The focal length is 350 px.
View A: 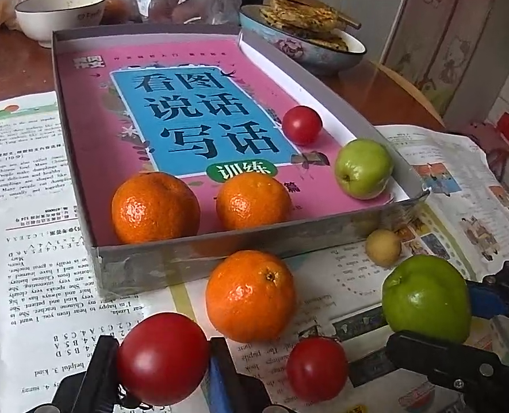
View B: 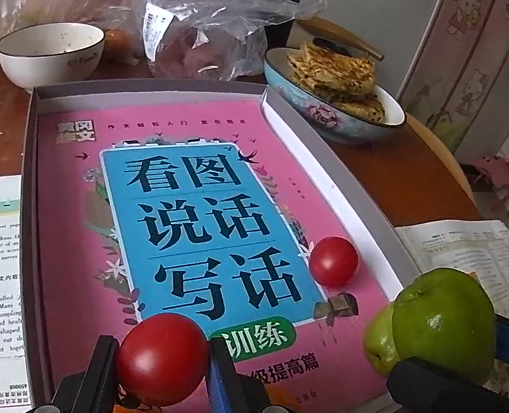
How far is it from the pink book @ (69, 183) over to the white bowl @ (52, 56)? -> 14.1 centimetres
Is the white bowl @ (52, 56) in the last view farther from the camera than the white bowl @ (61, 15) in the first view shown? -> no
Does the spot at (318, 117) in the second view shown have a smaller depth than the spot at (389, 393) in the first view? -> no
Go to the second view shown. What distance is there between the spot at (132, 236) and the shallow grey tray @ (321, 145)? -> 17.6 centimetres
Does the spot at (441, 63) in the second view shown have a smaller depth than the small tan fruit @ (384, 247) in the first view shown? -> no
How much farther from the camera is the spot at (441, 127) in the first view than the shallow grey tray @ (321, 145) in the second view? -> 19.2 centimetres
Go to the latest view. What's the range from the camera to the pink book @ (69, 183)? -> 21.7 centimetres
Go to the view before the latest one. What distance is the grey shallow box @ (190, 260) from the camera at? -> 15.8 centimetres
